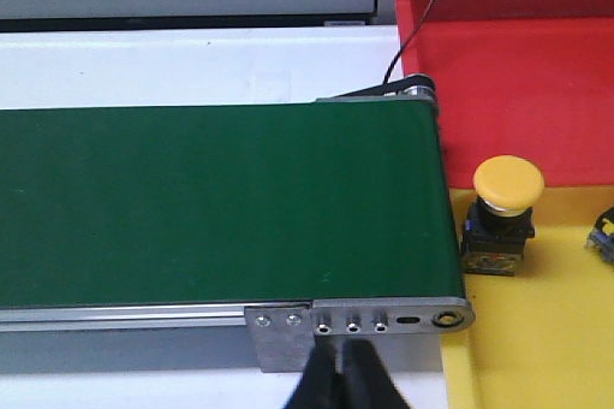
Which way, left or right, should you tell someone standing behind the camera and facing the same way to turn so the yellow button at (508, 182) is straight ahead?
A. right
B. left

A

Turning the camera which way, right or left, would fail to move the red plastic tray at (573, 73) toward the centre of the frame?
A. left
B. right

A

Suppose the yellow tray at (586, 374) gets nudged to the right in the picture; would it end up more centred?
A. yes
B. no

B

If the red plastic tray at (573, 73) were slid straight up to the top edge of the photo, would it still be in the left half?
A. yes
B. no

B

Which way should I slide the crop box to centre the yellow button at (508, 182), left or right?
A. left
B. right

B

